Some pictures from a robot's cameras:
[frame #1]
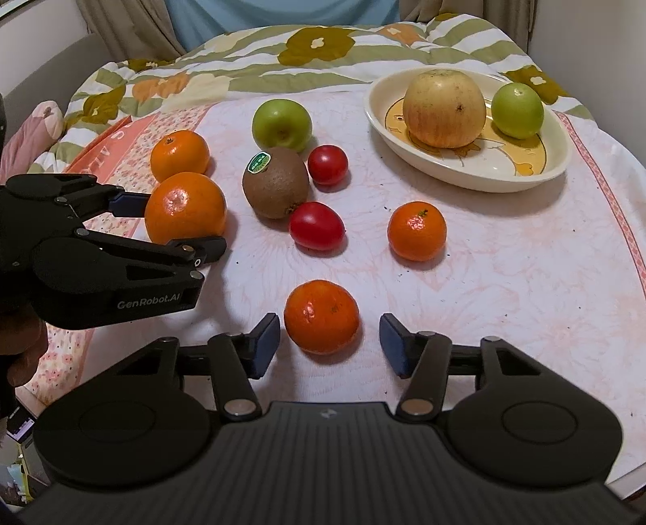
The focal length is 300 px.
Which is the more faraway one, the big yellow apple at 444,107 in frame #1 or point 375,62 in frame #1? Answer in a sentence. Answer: That would be point 375,62 in frame #1.
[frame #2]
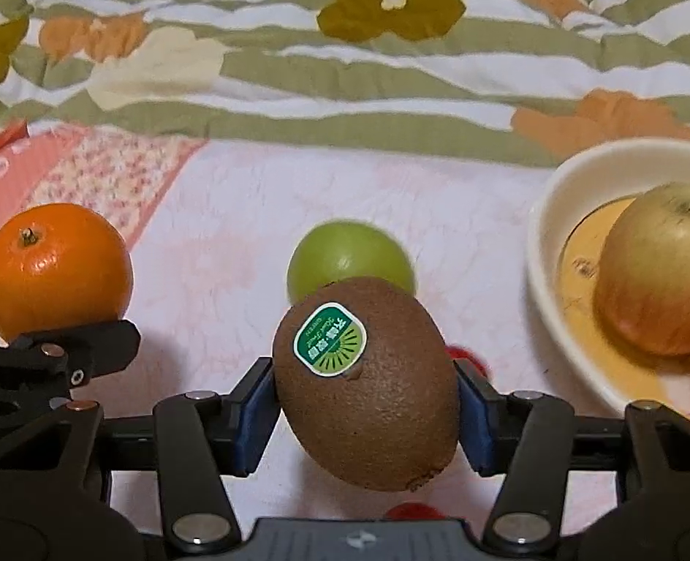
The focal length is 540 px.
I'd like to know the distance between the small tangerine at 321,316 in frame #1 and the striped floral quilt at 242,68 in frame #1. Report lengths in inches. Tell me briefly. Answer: Around 38.0 inches.
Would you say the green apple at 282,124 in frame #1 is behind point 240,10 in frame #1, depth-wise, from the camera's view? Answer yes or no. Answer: no
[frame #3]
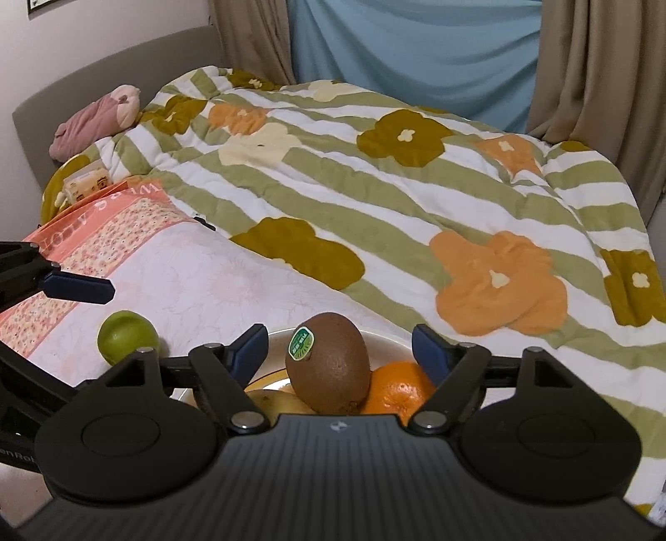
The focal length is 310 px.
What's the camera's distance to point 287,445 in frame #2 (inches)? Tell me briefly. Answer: Maybe 8.2 inches.
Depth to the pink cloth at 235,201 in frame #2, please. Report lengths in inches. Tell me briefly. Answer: 12.1 inches from the camera.
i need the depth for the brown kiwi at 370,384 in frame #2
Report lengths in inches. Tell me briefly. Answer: About 4.7 inches.
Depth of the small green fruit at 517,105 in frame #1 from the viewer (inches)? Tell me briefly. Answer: About 8.2 inches from the camera.
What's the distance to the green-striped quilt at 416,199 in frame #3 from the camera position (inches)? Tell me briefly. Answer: 25.2 inches.
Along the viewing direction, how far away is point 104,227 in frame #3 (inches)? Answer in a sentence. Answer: That's 13.6 inches.
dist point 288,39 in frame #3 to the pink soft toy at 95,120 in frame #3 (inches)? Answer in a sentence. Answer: It's about 37.4 inches.
